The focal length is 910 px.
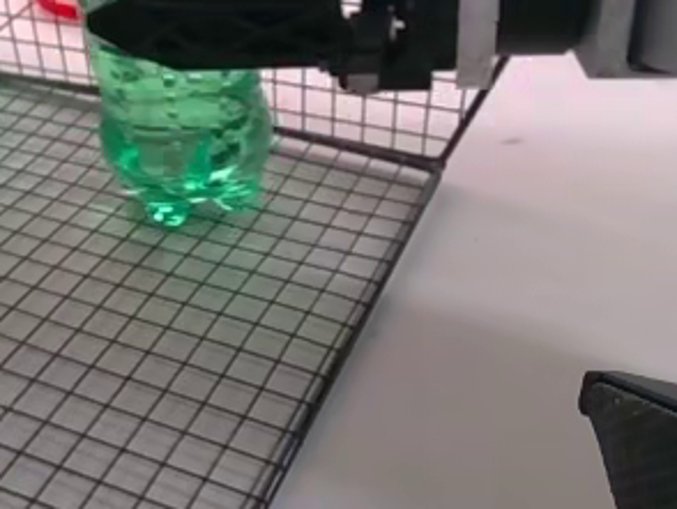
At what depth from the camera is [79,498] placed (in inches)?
8.98

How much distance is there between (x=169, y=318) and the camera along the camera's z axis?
0.957 feet

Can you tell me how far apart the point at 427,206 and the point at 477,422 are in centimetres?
11.8

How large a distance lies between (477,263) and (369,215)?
4.6cm

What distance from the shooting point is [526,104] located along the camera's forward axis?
44.1 cm

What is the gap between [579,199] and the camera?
0.378 meters

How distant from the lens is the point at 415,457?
0.253 meters

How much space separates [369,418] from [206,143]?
0.374ft

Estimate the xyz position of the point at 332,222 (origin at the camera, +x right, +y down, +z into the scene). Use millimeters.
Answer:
(-3, -12, 349)

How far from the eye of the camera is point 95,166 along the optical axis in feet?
1.204

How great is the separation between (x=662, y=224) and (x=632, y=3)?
0.125m

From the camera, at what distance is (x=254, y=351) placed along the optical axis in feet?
0.925

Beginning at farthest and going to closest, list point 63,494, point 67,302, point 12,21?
1. point 12,21
2. point 67,302
3. point 63,494

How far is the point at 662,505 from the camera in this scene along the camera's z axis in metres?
0.091

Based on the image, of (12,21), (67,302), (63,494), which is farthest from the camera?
(12,21)

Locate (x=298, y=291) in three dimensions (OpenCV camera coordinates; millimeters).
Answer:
(-14, 13, 311)

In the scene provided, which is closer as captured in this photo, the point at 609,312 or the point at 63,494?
the point at 63,494

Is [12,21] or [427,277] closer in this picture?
[427,277]

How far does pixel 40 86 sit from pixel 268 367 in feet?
0.722

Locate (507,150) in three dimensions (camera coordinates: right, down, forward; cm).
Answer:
(7.0, -4.3, 40.5)

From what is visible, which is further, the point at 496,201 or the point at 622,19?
the point at 496,201

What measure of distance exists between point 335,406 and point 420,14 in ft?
0.372

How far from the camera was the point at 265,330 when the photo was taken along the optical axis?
0.957ft
